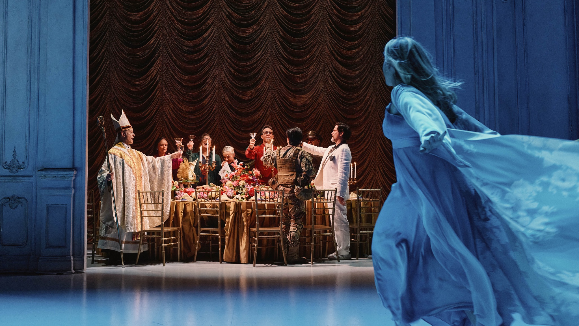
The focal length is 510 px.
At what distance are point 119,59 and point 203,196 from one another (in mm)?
4277

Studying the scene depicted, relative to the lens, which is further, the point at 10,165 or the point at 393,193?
the point at 10,165

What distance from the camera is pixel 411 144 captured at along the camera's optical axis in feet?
7.94

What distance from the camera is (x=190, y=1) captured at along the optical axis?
9898 millimetres

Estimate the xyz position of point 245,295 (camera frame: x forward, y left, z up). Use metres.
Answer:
(4.17, 0.36, -1.08)

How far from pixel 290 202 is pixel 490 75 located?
2.76 m

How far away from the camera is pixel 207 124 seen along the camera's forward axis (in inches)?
394

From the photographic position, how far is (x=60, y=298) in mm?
4004

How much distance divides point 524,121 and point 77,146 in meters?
4.62

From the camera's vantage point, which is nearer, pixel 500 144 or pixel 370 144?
pixel 500 144

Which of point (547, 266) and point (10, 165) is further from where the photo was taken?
point (10, 165)

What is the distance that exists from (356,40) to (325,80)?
39.3 inches

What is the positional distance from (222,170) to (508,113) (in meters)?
4.70

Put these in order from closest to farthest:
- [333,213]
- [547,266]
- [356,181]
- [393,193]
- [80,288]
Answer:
1. [547,266]
2. [393,193]
3. [80,288]
4. [333,213]
5. [356,181]

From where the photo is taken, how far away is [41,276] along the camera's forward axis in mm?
5148

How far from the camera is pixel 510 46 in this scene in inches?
202

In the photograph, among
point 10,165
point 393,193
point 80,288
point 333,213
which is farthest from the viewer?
point 333,213

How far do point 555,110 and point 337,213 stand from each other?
3.02m

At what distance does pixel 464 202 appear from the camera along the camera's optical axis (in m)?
2.38

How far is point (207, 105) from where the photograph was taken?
9.99 metres

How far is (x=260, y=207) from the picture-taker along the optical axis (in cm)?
648

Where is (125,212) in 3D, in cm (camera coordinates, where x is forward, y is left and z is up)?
(632, 204, -61)

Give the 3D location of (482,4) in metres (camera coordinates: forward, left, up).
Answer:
(5.15, -1.96, 1.61)
